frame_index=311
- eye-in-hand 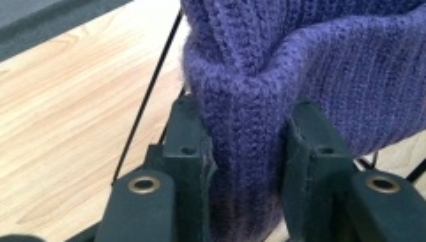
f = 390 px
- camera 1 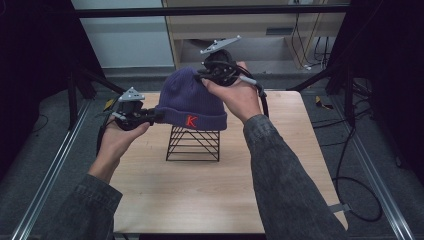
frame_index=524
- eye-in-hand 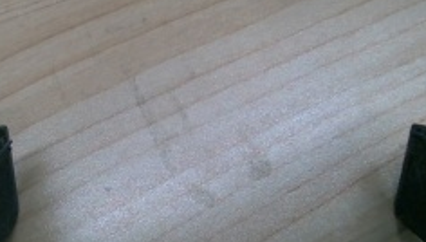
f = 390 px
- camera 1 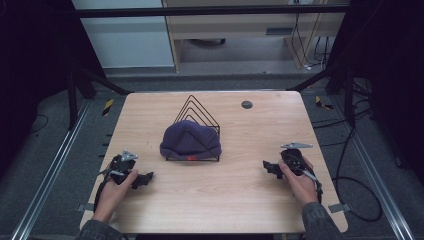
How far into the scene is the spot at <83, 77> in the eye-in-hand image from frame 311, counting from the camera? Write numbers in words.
forty centimetres

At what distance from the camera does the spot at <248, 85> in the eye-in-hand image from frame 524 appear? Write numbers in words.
eleven centimetres

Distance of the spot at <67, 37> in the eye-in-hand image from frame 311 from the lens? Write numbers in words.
forty-three centimetres

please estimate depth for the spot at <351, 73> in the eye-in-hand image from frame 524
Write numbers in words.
twelve centimetres

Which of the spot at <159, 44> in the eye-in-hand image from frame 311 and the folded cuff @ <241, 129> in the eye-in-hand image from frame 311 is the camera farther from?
the spot at <159, 44> in the eye-in-hand image from frame 311

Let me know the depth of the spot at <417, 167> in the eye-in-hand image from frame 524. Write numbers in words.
nine centimetres

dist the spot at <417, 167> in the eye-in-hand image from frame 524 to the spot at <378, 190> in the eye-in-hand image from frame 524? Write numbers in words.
two centimetres

